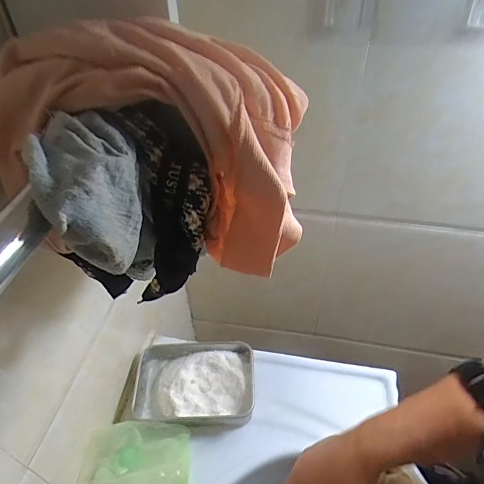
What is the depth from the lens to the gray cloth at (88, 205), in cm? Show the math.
Edges: (87, 111), (131, 279)
Real size parallel to the image plane ≈ 7.8 cm
Size in pixels = √((131 - 87)² + (279 - 111)²) = 174 px
Focal length ≈ 400 px
Distance = focal length · real size / size in pixels = 400 · 7.8 / 174 = 17.9 cm
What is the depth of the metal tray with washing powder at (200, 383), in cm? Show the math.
Edges: (134, 383), (254, 383)
Real size parallel to the image plane ≈ 15.3 cm
Size in pixels = 254 - 134 = 120 px
Distance = focal length · real size / size in pixels = 400 · 15.3 / 120 = 51.0 cm
